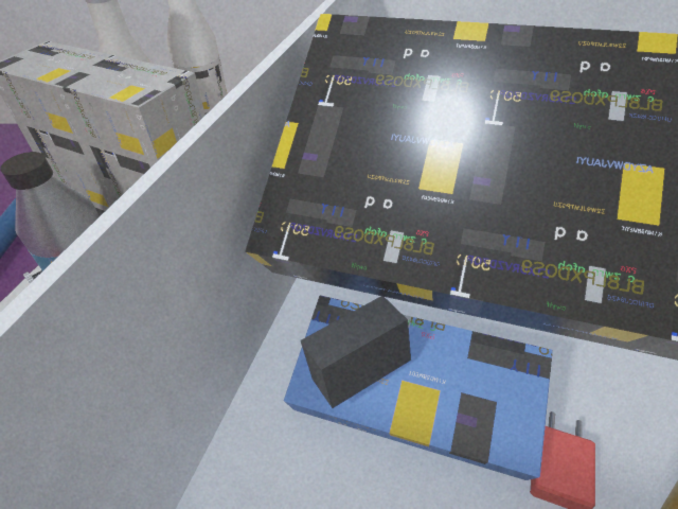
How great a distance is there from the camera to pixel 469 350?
0.347m

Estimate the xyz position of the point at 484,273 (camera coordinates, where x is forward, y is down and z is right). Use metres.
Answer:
(0.270, 0.011, 0.084)

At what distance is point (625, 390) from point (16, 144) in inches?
32.20

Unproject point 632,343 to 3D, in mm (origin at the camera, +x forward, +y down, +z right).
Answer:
(270, 51, 170)

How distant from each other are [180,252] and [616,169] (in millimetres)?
257

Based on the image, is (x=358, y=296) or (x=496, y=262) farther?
(x=358, y=296)

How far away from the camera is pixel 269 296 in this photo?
0.419 metres

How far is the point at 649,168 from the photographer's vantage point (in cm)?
26.9

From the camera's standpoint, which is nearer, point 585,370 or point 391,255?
point 391,255

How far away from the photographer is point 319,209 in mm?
303

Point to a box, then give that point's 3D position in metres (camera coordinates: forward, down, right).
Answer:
(445, 395), at (0.334, 0.100, 0.076)

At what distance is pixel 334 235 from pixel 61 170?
293 millimetres

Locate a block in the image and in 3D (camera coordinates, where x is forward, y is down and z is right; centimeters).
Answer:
(357, 350), at (30.0, 6.1, 1.2)

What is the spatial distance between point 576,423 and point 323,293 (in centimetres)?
24.1

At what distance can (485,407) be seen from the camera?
32.7cm

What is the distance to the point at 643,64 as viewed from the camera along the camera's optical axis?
28.7 centimetres

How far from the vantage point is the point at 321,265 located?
0.957 ft

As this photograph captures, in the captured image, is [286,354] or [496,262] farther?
[286,354]

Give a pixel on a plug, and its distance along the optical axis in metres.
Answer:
(566, 469), 0.322 metres

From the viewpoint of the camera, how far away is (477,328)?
16.90 inches
